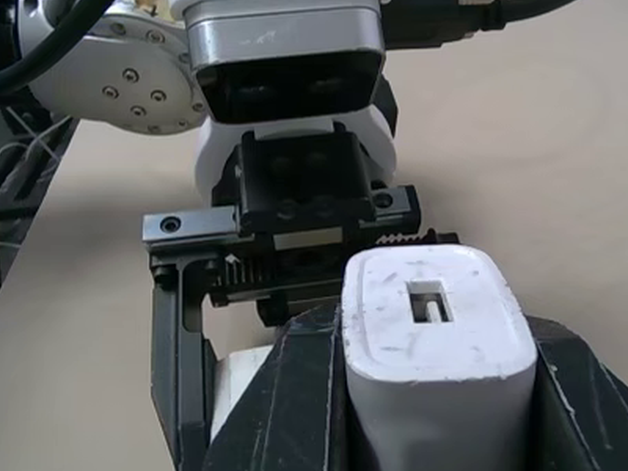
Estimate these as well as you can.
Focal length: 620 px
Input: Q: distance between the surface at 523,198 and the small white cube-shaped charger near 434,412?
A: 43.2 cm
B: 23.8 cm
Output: B: 23.8 cm
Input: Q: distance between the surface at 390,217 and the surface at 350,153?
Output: 2.2 cm
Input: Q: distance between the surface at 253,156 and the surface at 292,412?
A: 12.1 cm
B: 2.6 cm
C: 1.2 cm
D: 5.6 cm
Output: A: 12.1 cm
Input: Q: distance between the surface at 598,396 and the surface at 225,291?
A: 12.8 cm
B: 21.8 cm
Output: A: 12.8 cm
